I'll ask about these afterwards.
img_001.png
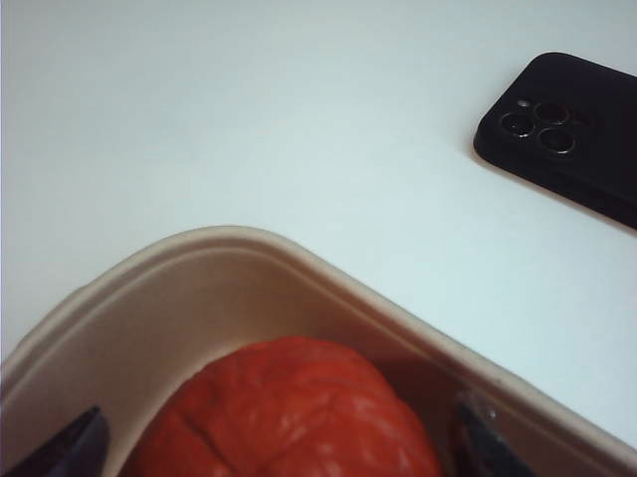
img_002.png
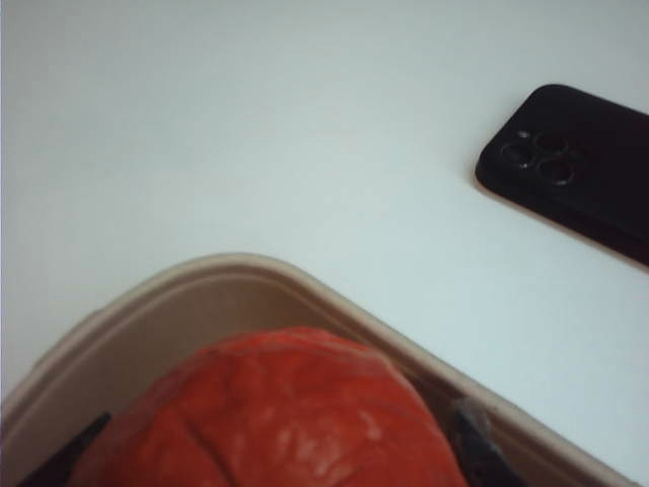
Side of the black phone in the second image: right.
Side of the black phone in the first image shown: right.
